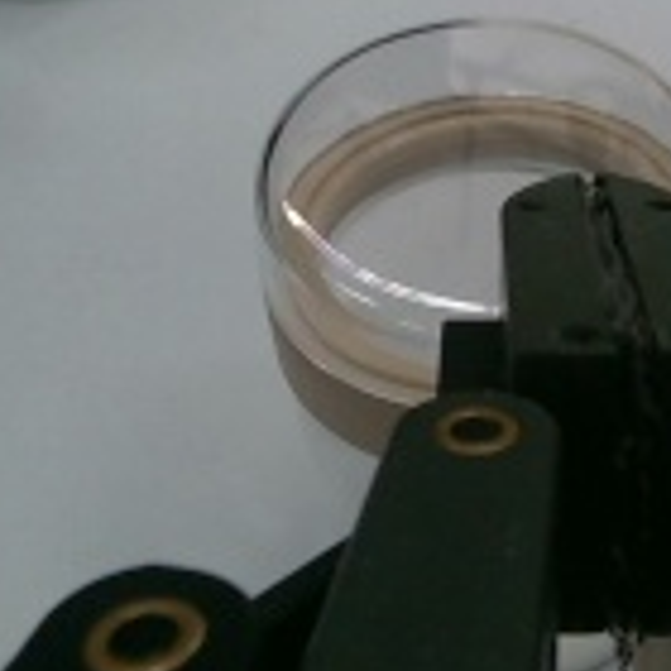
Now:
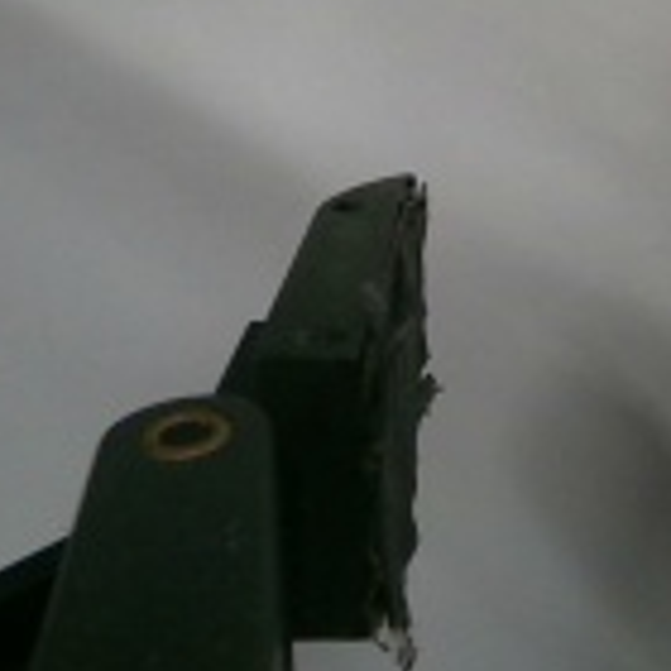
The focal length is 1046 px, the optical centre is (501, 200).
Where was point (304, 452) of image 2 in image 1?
on the gripper
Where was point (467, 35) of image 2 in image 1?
[174, 468]
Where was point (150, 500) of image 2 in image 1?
on the gripper
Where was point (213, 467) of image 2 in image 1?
on the gripper
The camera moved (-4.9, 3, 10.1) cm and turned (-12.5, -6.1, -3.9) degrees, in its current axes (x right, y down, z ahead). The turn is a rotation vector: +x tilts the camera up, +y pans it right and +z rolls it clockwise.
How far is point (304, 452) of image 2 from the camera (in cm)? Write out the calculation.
Match in image 1: it moves with the camera, so can't triangulate
Depth by eye ~ 7.2 cm
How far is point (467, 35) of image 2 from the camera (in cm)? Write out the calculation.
Match in image 1: (174, 468)
Lens distortion: small
With the camera's turn undone = (174, 468) rotated by (12.5, 6.1, 3.9) degrees = (292, 212)
Shift in y = 212 - 35 = 177 px
Pixels from centre = 212 - 200 = 12 px
Depth = (focal length * move down - pixels from centre * move ahead) / shift = (1046 * 3 - 12 * 10.1) / 177 = (3138 - 121.2) / 177 = 3016.8 / 177 = 17.0 cm
